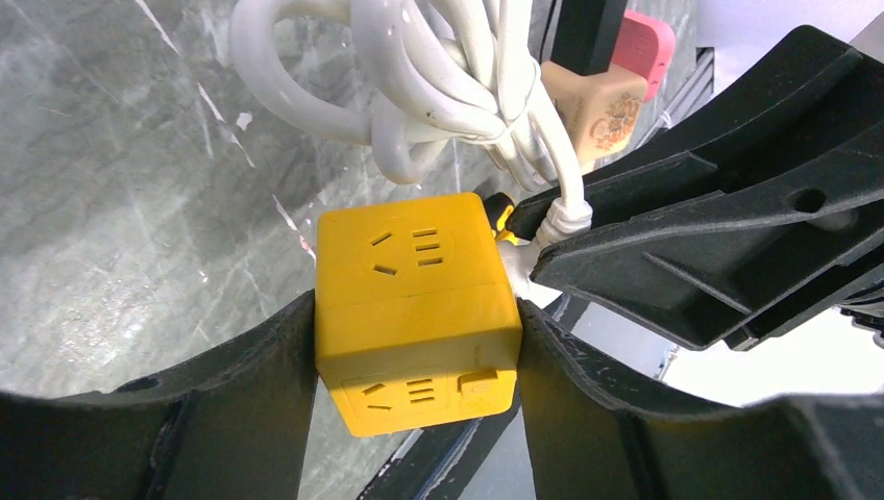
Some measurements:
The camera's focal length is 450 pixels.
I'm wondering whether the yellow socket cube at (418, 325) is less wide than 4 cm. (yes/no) no
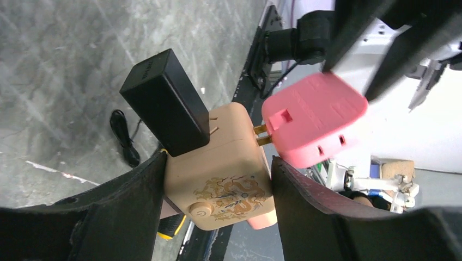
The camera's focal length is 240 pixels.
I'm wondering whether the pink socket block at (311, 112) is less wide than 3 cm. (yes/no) no
